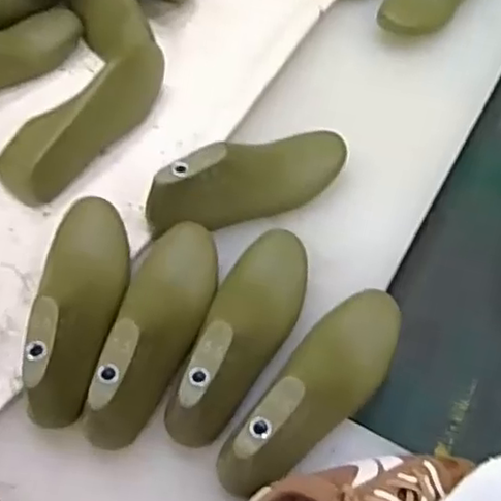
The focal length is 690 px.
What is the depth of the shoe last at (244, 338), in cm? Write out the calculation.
Edge pixels: (293, 233), (186, 447)
Physical size ≈ 21.1 cm
Size in the image = √((293 - 186)² + (447 - 233)²) = 239 px
Distance from the camera = focal length · physical size / size in the image = 690 · 21.1 / 239 = 60.9 cm
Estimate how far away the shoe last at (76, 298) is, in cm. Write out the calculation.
Edge pixels: (110, 203), (35, 424)
Physical size ≈ 20.7 cm
Size in the image = √((110 - 35)² + (424 - 203)²) = 233 px
Distance from the camera = focal length · physical size / size in the image = 690 · 20.7 / 233 = 61.3 cm
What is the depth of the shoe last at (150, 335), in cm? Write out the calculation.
Edge pixels: (196, 224), (107, 449)
Physical size ≈ 21.4 cm
Size in the image = √((196 - 107)² + (449 - 224)²) = 242 px
Distance from the camera = focal length · physical size / size in the image = 690 · 21.4 / 242 = 61.0 cm
